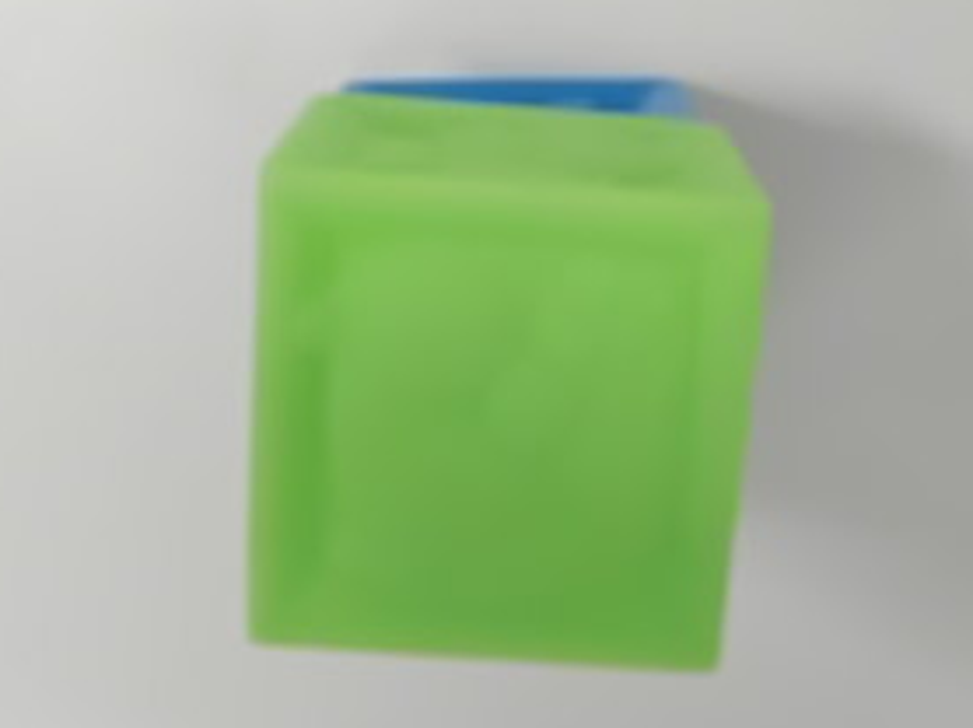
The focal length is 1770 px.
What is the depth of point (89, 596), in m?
0.309
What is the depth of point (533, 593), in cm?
19.7
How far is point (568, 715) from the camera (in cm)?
31.5
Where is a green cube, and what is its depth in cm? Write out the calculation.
Position in the image: (512, 299)
Opposite edges: (258, 364), (747, 397)
Size in pixels = sqrt((747 - 258)^2 + (397 - 364)^2) = 490 px
Actual size ≈ 5.3 cm
Distance = focal length * actual size / size in pixels = 1770 * 5.3 / 490 = 19.1 cm
